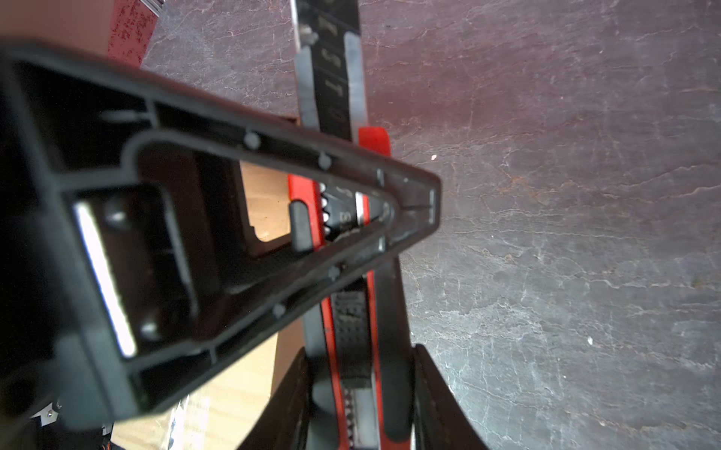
larger camera distance the surface at <593, 175> or the red-and-black utility knife located at <352, 311>: The surface at <593, 175>
the surface at <616, 240> distance to camera: 24.8 centimetres
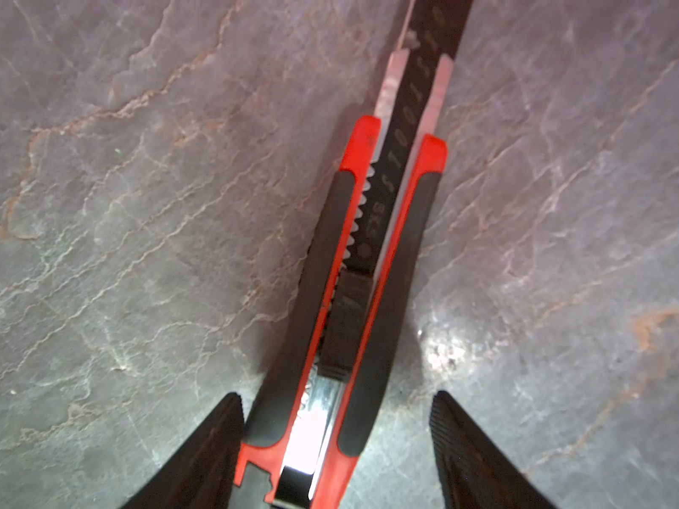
the red-and-black knife located at <376, 229> distance to camera: 8.8 centimetres
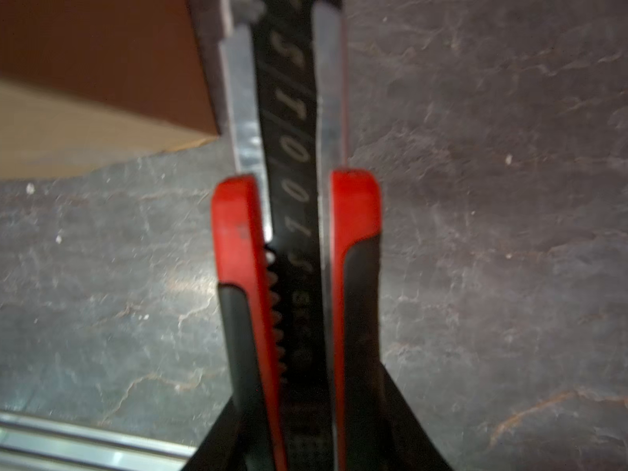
the surface at <75, 202> distance to camera: 21.6 centimetres
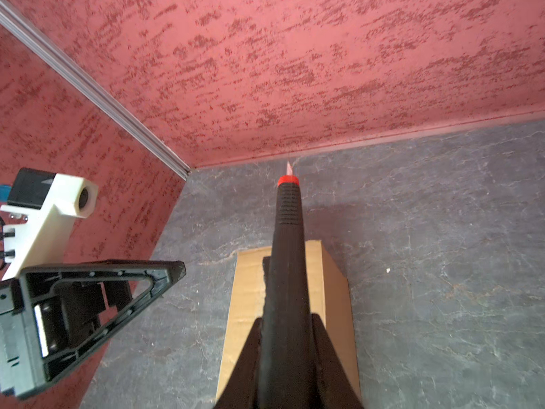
the surface at <302, 82> distance to camera: 47.9 centimetres
